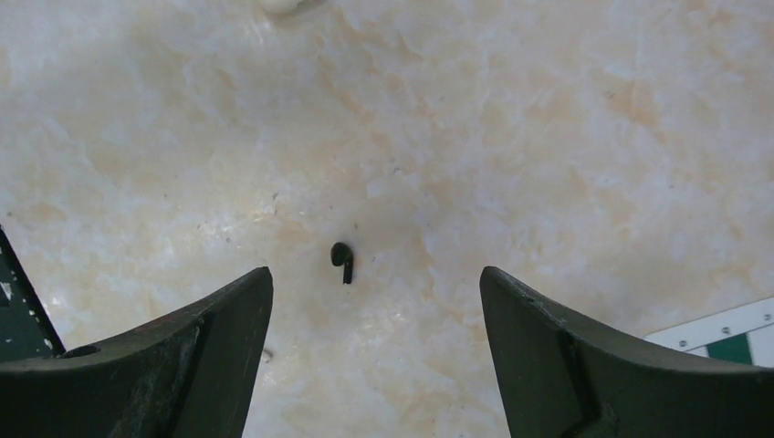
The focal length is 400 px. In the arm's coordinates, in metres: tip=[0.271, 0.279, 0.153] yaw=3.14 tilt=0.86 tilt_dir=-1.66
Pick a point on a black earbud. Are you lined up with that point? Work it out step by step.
Black earbud: pixel (342, 255)
Where the gripper would land if it went straight down: (360, 247)
Error right in the picture ≈ -0.012 m
Error up in the picture ≈ -0.005 m
Picture right, in the arm's axes = (cos(yaw), sin(yaw)) = (cos(3.14), sin(3.14)) = (-1.000, 0.002)
Picture up, in the arm's axes = (-sin(yaw), cos(yaw)) = (-0.002, -1.000)
Move = error right × picture right + error up × picture up = -0.012 × (-1.000, 0.002) + (-0.005) × (-0.002, -1.000) = (0.012, 0.005) m
Goal = tip + move = (0.271, 0.279) + (0.012, 0.005) = (0.283, 0.284) m
Distance to move = √(0.012² + 0.005²) = 0.013 m
Lined up (within 0.02 m)? 0.013 < 0.02, so yes
